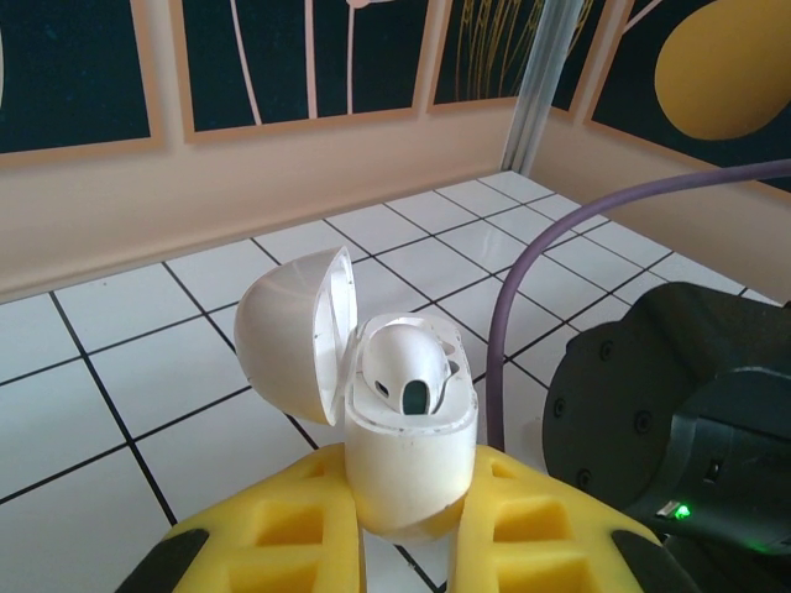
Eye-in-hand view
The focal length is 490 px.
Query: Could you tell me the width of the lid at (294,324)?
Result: ~2.3 centimetres
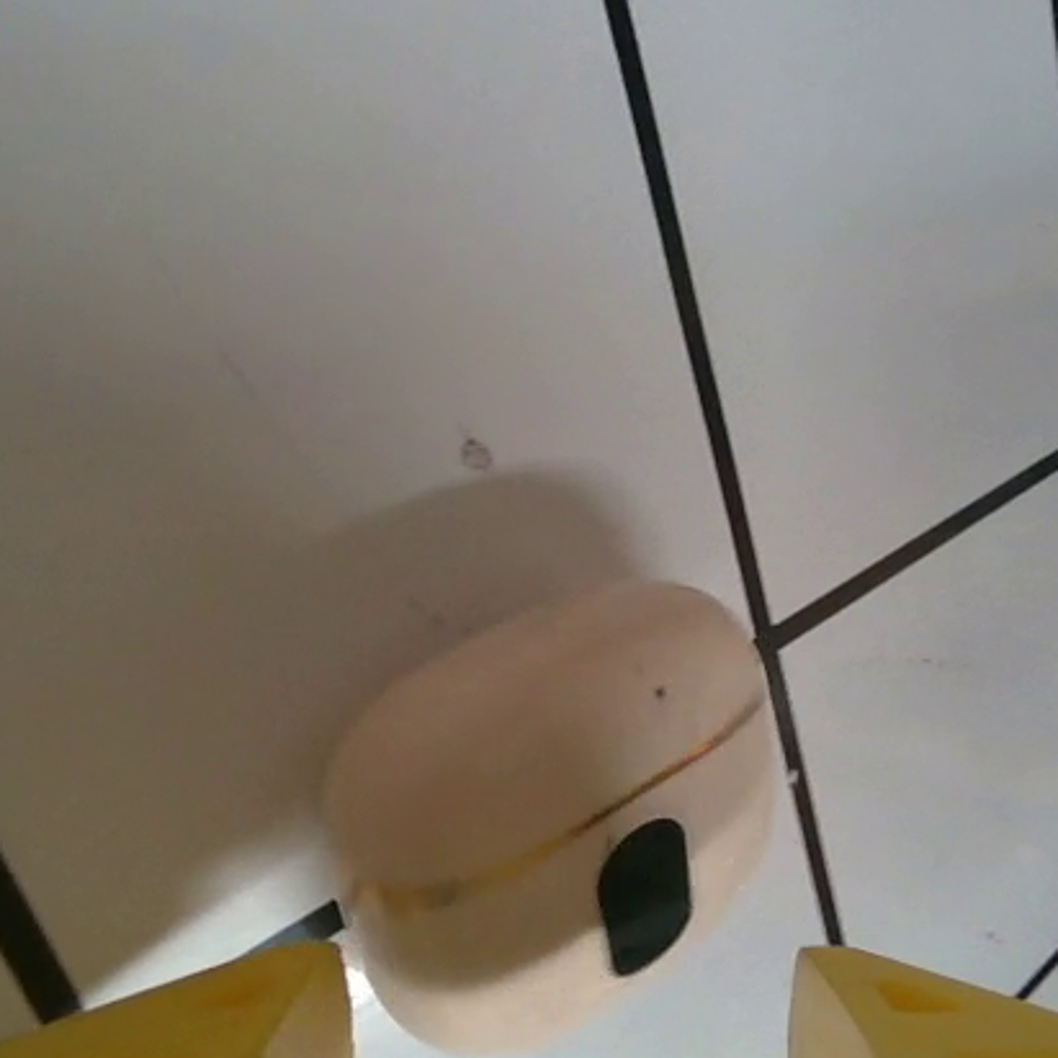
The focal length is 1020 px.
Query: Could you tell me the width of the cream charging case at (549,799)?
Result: ~5.1 centimetres
